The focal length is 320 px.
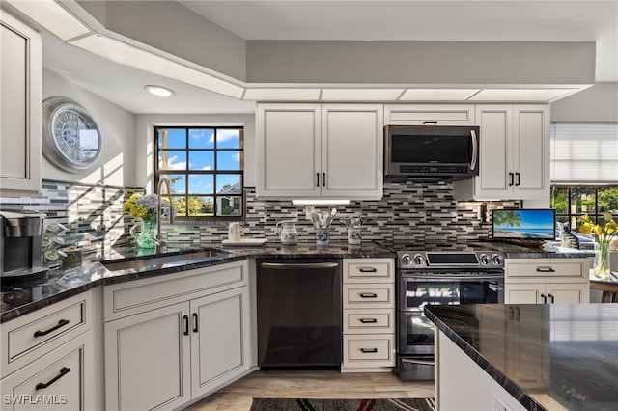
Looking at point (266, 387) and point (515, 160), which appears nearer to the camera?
point (266, 387)

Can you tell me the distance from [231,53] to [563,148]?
3114 mm

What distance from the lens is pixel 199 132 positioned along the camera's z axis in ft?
10.4

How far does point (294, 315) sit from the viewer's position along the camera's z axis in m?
2.32

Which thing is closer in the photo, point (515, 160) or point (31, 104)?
point (31, 104)

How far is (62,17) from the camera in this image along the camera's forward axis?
4.90 feet

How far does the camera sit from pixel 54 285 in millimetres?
1367

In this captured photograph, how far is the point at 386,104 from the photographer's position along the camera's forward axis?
2.67 meters

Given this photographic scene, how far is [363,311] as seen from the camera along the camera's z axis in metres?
2.34

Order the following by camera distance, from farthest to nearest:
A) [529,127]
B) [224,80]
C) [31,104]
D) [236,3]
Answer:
[529,127], [224,80], [236,3], [31,104]

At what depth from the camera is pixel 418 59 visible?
7.72 ft

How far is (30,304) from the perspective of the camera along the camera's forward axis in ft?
3.70

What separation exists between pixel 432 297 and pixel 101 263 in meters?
2.22

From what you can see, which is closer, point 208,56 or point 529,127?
point 208,56

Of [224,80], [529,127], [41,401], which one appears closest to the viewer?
[41,401]

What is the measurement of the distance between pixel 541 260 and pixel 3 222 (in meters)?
3.24

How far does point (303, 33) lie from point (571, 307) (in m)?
2.17

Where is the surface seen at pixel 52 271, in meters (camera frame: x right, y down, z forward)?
(-1.32, 0.34, 1.62)

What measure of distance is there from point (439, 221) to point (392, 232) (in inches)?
18.4

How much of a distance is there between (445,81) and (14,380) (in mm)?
2841

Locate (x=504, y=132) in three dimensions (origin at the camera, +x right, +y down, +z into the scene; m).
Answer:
(1.65, -0.61, 2.66)

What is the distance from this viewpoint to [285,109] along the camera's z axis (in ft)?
8.60

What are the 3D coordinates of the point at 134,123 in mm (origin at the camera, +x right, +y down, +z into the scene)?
(-1673, -792, 3031)
